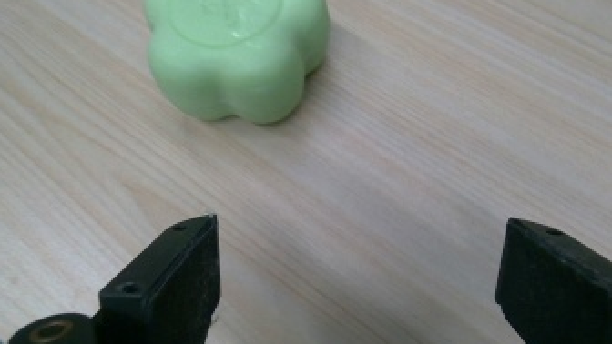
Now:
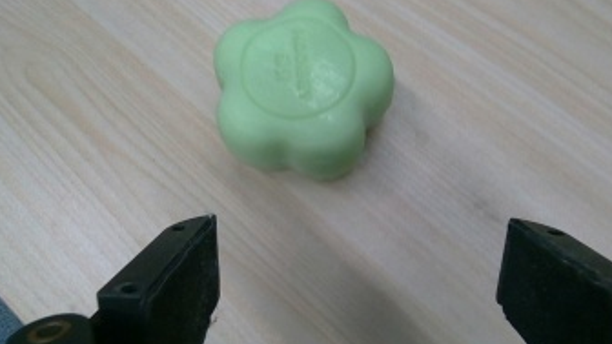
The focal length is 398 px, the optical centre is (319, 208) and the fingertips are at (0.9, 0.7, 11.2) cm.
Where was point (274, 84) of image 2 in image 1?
[201, 17]
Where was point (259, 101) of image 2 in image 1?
[187, 34]
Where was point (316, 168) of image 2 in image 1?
[254, 101]
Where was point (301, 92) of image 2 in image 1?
[229, 22]
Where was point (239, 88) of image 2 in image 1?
[167, 25]
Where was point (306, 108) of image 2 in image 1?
[235, 36]
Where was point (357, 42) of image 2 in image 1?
out of view
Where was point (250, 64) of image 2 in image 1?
out of view
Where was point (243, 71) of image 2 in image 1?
[170, 8]
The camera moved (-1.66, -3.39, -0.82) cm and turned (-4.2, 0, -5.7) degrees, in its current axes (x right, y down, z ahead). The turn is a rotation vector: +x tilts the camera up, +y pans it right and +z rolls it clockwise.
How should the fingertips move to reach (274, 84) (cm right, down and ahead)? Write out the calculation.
Match in image 1: (201, 17)
Lens distortion: small
With the camera's turn undone = (201, 17) rotated by (4.2, 0, 5.7) degrees = (218, -32)
Disparity in y = -32 - 84 = -116 px
Pixels from centre = -32 - 208 = -240 px
Depth = (focal length × move down - pixels from centre × move ahead) / disparity = (398 × (-3.39) - (-240) × (-0.82)) / (-116) = (-1349.22 - 196.8) / (-116) = -1546.02 / (-116) = 13.3 cm
Right of the camera = (x - centre x) × depth / focal length = (274 - 319) × 13.3 / 398 = -1.5 cm
Down from the camera = (y - centre y) × depth / focal length = (84 - 208) × 13.3 / 398 = -4.1 cm
From the fingertips = (right, down, depth) - fingertips = (-1.5, -4.1, 13.3) - (0.9, 0.7, 11.2) = (-2.4, -4.8, 2.1) cm
Between the fingers? no
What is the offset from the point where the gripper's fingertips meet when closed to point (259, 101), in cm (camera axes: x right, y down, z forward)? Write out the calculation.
Match in image 1: (187, 34)
Lens distortion: small
With the camera's turn undone = (187, 34) rotated by (4.2, 0, 5.7) degrees = (202, -15)
Disparity in y = -15 - 101 = -116 px
Pixels from centre = -15 - 208 = -223 px
Depth = (focal length × move down - pixels from centre × move ahead) / disparity = (398 × (-3.39) - (-223) × (-0.82)) / (-116) = (-1349.22 - 182.86) / (-116) = -1532.08 / (-116) = 13.2 cm
Right of the camera = (x - centre x) × depth / focal length = (259 - 319) × 13.2 / 398 = -2.0 cm
Down from the camera = (y - centre y) × depth / focal length = (101 - 208) × 13.2 / 398 = -3.5 cm
From the fingertips = (right, down, depth) - fingertips = (-2.0, -3.5, 13.2) - (0.9, 0.7, 11.2) = (-2.9, -4.2, 2.0) cm
Between the fingers? no
